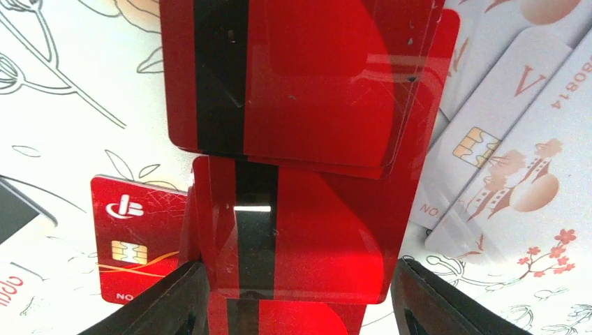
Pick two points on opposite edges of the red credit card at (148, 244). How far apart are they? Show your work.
Real size ≈ 2.6 cm
Opposite edges: (96, 238), (179, 249)
Size in the image = sqrt((179 - 96)^2 + (249 - 238)^2) = 84 px
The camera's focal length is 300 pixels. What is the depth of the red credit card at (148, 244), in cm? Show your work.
Distance = focal length * real size / size in the image = 300 * 2.6 / 84 = 9.3 cm
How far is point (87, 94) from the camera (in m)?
0.073
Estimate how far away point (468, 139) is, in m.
0.077
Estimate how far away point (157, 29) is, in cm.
6.6
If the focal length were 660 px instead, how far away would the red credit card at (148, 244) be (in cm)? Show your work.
Distance = focal length * real size / size in the image = 660 * 2.6 / 84 = 20.4 cm
